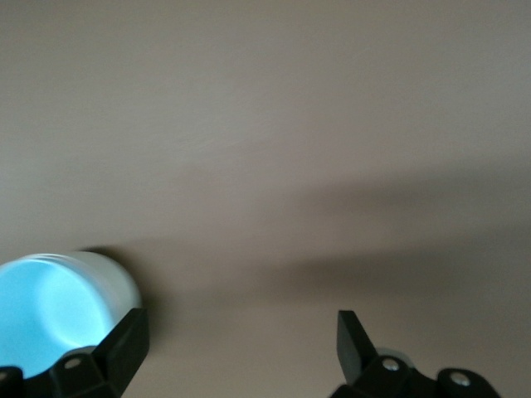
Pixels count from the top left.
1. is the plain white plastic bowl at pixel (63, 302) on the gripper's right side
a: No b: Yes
a: No
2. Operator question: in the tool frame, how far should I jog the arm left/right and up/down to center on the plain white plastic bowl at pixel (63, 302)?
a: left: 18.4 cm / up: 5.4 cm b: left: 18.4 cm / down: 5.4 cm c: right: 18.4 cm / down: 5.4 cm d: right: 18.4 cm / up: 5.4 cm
b: left: 18.4 cm / down: 5.4 cm
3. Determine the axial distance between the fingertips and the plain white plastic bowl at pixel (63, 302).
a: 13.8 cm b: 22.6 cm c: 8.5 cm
a: 13.8 cm
